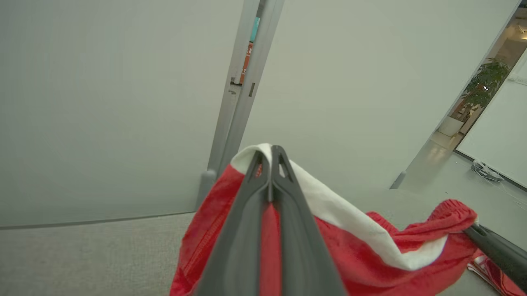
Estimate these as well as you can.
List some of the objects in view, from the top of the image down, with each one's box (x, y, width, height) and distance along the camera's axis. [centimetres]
- white partition panel: [0, 0, 243, 226], 38.9 cm
- white partition panel: [241, 0, 277, 196], 61.7 cm

